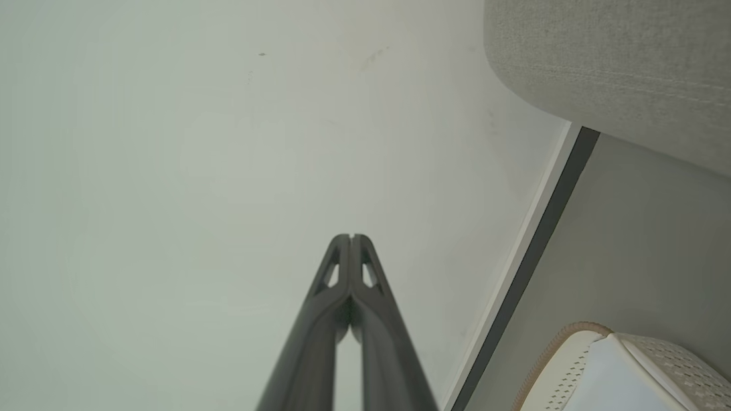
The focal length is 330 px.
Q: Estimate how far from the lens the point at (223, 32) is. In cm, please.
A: Roughly 47.6 cm from the viewpoint.
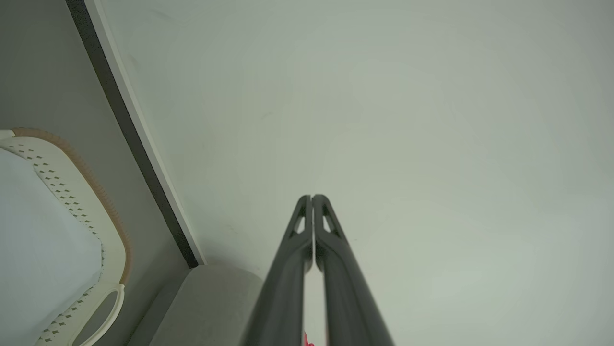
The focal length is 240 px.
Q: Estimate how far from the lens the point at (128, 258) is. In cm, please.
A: Roughly 41.8 cm from the viewpoint.
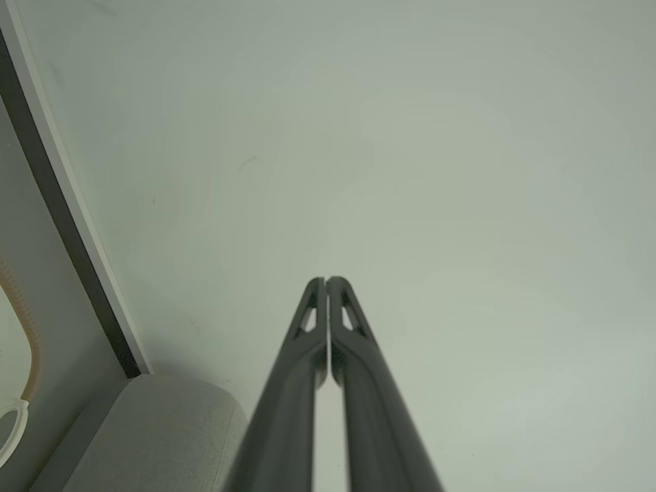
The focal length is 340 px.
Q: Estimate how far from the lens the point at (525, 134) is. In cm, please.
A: Roughly 52.0 cm from the viewpoint.
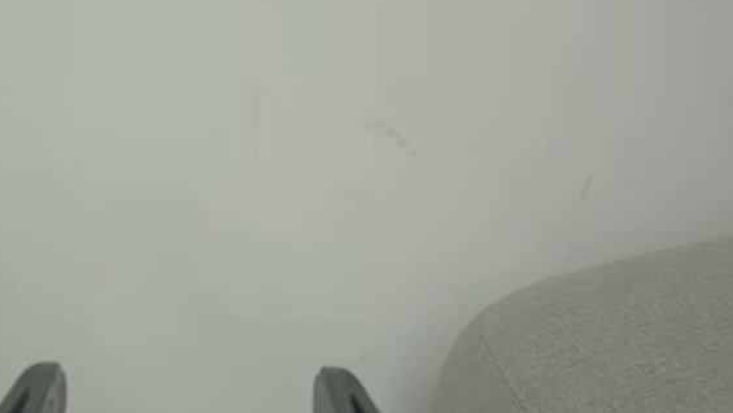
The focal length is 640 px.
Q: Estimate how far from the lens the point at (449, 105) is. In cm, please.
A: Roughly 58.2 cm from the viewpoint.
